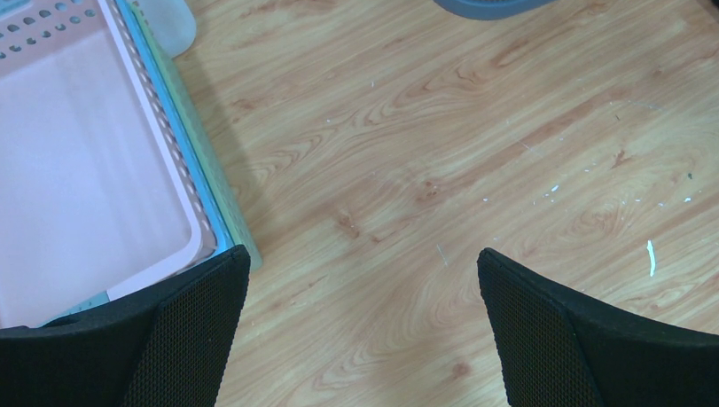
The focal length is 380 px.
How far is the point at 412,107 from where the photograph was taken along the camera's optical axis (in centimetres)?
41.2

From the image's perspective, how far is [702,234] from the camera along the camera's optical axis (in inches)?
13.97

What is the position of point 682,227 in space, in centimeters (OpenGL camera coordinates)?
(30.9, -2.3, -35.8)

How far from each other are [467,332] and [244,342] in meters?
0.21

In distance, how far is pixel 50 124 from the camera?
0.35 metres

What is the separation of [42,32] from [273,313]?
0.34 m

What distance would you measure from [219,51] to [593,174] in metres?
0.43

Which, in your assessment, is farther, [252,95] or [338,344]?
[252,95]

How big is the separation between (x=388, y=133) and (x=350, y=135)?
4.1 centimetres

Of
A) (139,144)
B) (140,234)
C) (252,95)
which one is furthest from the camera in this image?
(252,95)

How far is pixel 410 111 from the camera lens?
411 millimetres

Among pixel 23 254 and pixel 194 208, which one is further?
pixel 23 254

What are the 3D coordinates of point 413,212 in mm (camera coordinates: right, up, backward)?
(54, -9, -382)

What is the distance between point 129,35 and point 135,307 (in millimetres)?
294

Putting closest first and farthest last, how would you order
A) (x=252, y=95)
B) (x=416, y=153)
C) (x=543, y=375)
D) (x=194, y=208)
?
(x=543, y=375) < (x=194, y=208) < (x=416, y=153) < (x=252, y=95)

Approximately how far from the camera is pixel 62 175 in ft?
1.12

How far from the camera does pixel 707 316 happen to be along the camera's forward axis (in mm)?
336

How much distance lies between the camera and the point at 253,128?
419 mm

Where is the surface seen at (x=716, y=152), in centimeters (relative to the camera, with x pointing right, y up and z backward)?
(35.7, 5.1, -37.4)

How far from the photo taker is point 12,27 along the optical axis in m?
0.34

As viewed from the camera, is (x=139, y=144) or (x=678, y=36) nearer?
(x=139, y=144)

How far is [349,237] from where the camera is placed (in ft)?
1.25

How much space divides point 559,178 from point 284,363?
323mm
